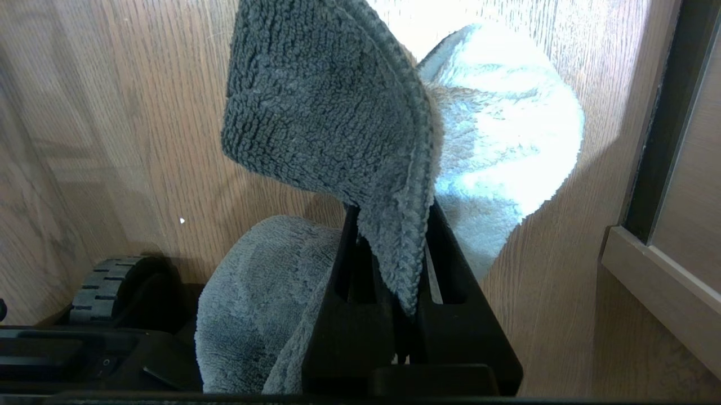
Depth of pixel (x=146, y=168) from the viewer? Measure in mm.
Maybe 498 millimetres.

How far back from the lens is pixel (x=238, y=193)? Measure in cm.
I'd estimate 50.6 centimetres.

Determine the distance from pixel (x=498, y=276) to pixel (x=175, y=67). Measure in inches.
It comes to 20.6 inches.

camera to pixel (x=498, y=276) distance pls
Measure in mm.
Pixel (x=498, y=276) sits about 542 millimetres away.

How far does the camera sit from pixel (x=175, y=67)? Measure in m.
The depth is 0.440 metres.

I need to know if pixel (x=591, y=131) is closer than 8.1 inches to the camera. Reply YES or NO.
NO

